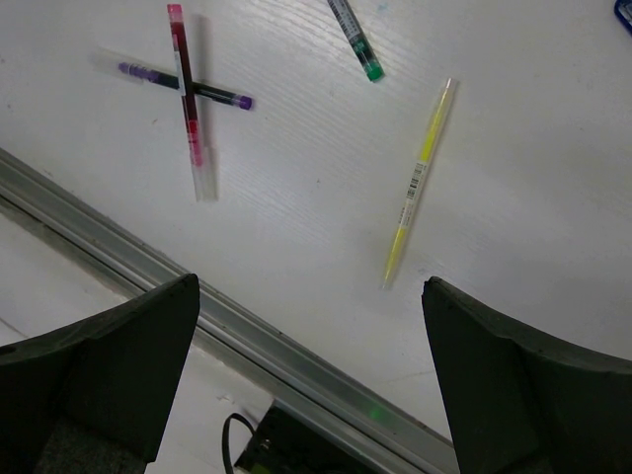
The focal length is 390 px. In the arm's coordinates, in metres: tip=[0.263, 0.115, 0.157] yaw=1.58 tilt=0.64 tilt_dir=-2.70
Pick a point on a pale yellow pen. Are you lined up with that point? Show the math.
Pale yellow pen: pixel (420, 183)
Going straight down, the gripper lands at: (377, 206)
Offset right in the picture ≈ 0.029 m
Offset up in the picture ≈ 0.020 m
Picture right, in the arm's axes = (cos(yaw), sin(yaw)) = (cos(1.58), sin(1.58)) = (-0.009, 1.000)
Picture up, in the arm's axes = (-sin(yaw), cos(yaw)) = (-1.000, -0.009)
Move = offset right · picture right + offset up · picture up = 0.029 · (-0.009, 1.000) + 0.020 · (-1.000, -0.009) = (-0.020, 0.029) m
Goal = tip + move = (0.263, 0.115) + (-0.020, 0.029) = (0.243, 0.144) m
Length of the move = √((-0.020)² + 0.029²) = 0.035 m
Lined up (within 0.02 m)? 0.035 ≥ 0.02, so no
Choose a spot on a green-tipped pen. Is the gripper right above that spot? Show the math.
Green-tipped pen: pixel (355, 39)
Going straight down, the gripper lands at: (377, 206)
Offset right in the picture ≈ -0.016 m
Offset up in the picture ≈ 0.109 m
Picture right, in the arm's axes = (cos(yaw), sin(yaw)) = (cos(1.58), sin(1.58)) = (-0.009, 1.000)
Picture up, in the arm's axes = (-sin(yaw), cos(yaw)) = (-1.000, -0.009)
Move = offset right · picture right + offset up · picture up = -0.016 · (-0.009, 1.000) + 0.109 · (-1.000, -0.009) = (-0.109, -0.017) m
Goal = tip + move = (0.263, 0.115) + (-0.109, -0.017) = (0.154, 0.098) m
Length of the move = √((-0.109)² + (-0.017)²) = 0.110 m
Lined up (within 0.02 m)? 0.110 ≥ 0.02, so no
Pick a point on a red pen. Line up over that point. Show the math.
Red pen: pixel (188, 99)
Going straight down, the gripper lands at: (377, 206)
Offset right in the picture ≈ -0.139 m
Offset up in the picture ≈ 0.074 m
Picture right, in the arm's axes = (cos(yaw), sin(yaw)) = (cos(1.58), sin(1.58)) = (-0.009, 1.000)
Picture up, in the arm's axes = (-sin(yaw), cos(yaw)) = (-1.000, -0.009)
Move = offset right · picture right + offset up · picture up = -0.139 · (-0.009, 1.000) + 0.074 · (-1.000, -0.009) = (-0.073, -0.140) m
Goal = tip + move = (0.263, 0.115) + (-0.073, -0.140) = (0.190, -0.025) m
Length of the move = √((-0.073)² + (-0.140)²) = 0.158 m
Lined up before moving (within 0.02 m)? 0.158 ≥ 0.02, so no
